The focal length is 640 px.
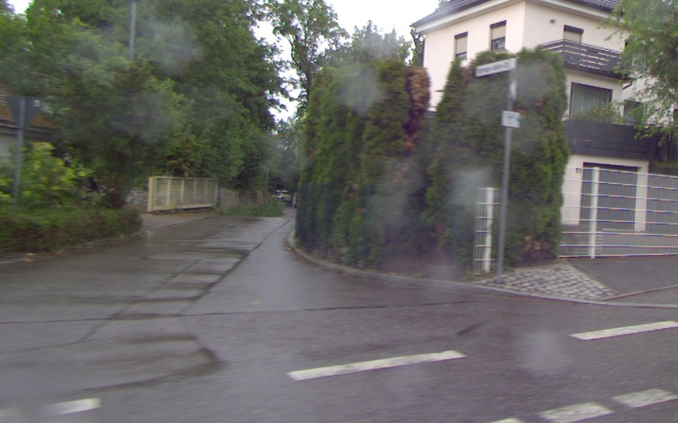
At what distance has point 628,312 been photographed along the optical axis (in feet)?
23.8

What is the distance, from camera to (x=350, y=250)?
1077 centimetres

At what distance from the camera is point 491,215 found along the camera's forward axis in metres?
9.30

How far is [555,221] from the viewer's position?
936 centimetres

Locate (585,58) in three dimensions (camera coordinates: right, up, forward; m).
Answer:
(10.12, 6.09, 25.10)

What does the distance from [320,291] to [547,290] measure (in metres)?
4.36

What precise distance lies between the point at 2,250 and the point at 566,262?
10007 millimetres

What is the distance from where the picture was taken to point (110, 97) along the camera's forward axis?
1688 cm

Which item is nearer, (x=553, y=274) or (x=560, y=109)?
(x=553, y=274)

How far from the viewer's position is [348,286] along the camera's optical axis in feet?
35.1

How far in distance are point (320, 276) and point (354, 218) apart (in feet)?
4.12

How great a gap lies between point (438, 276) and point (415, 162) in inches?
78.5

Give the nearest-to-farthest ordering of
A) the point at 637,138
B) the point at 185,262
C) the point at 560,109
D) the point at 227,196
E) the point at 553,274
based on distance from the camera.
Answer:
the point at 553,274, the point at 560,109, the point at 185,262, the point at 637,138, the point at 227,196

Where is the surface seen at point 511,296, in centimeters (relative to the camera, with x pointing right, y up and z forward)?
(230, -110, 835)

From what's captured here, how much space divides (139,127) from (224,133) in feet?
50.0

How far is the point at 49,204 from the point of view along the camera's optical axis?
14.4 m

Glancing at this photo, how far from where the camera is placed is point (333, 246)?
11.1m

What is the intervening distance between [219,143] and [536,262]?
24.4 metres

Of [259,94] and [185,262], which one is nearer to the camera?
[185,262]

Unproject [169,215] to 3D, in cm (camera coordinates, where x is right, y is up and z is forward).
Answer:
(-572, -11, 2372)

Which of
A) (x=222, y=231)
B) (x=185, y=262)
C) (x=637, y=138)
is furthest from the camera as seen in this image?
(x=637, y=138)

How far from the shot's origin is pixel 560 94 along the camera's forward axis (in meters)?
9.41

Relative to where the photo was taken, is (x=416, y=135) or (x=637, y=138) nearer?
(x=416, y=135)
